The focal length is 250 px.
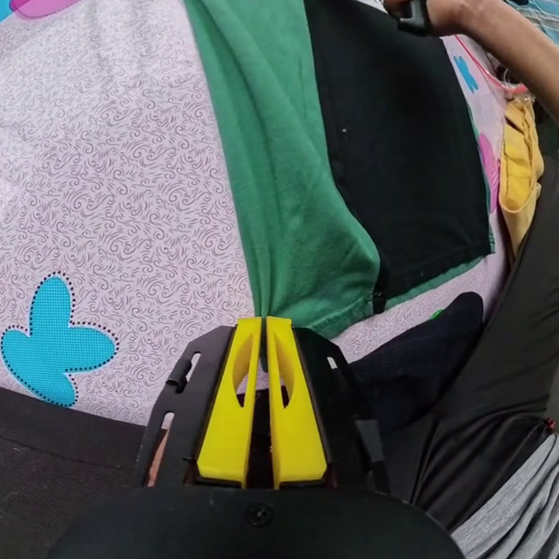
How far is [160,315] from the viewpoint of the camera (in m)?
0.14

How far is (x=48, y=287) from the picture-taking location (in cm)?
11.2

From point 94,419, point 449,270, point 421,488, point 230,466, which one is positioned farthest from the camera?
point 449,270

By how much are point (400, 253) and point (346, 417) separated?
0.19m

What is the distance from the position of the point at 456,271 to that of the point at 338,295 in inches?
7.53

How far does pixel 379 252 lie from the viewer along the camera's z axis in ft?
0.69

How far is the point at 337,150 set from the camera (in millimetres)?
179

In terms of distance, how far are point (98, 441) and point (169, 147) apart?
0.618 ft

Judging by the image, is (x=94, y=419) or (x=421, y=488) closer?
(x=94, y=419)

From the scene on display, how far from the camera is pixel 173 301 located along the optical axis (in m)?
0.15

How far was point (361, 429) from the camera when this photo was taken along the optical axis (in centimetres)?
6.7

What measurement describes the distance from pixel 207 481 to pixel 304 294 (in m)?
0.14

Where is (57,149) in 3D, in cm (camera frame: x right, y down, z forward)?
(-12.9, -8.7, 10.4)

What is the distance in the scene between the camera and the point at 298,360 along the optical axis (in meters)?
0.10

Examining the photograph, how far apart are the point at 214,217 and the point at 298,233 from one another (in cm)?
5.7

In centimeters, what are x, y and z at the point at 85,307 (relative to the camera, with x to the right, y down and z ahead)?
(-11.9, 1.3, 12.4)

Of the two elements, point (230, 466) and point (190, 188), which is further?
point (190, 188)

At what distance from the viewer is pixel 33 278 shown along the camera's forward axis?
0.349 feet

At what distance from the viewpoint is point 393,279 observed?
0.22 metres

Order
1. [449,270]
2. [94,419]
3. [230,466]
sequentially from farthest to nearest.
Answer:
1. [449,270]
2. [94,419]
3. [230,466]

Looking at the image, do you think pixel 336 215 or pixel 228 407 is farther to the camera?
pixel 336 215

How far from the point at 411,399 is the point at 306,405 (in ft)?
0.73

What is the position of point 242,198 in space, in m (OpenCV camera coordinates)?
(-0.022, -0.052, 0.154)
